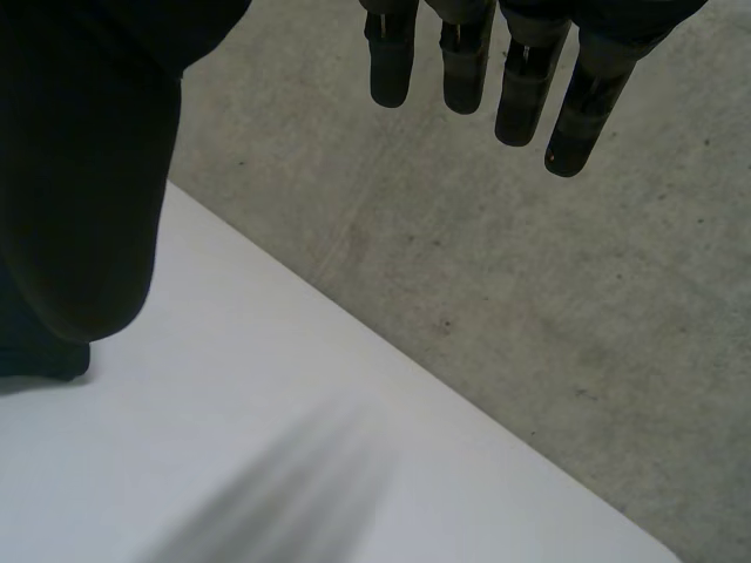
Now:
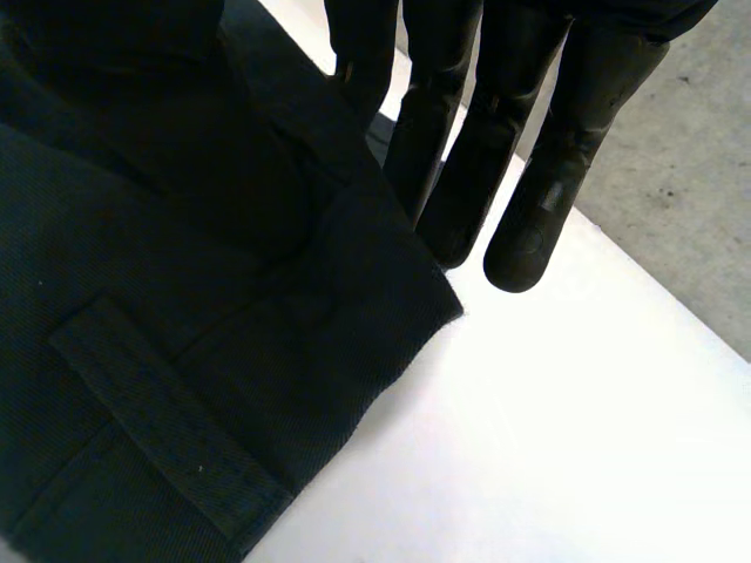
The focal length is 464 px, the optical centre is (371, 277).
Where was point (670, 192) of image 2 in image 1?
[447, 322]
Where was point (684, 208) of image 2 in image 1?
[457, 333]
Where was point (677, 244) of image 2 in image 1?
[461, 360]
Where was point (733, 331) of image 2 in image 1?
[513, 421]
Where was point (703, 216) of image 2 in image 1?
[472, 337]
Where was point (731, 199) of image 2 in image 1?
[486, 324]
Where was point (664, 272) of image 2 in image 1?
[458, 383]
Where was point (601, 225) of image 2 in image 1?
[406, 352]
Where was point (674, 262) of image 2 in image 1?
[462, 374]
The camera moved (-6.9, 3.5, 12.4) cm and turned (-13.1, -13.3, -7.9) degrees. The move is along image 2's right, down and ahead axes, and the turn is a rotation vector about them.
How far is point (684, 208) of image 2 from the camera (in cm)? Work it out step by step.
In image 1: (457, 333)
Lens distortion: small
Without the rotation = (457, 333) rotated by (13.1, 13.3, 7.9) degrees = (573, 246)
Shift in x = 573 − 684 = -111 px
Pixels from centre = 573 − 371 = 202 px
Depth = (focal length × move right − pixels from centre × move ahead) / shift = (464 × (-6.9) − 202 × 12.4) / (-111) = (-3201.6 − 2504.8) / (-111) = -5706.4 / (-111) = 51.4 cm
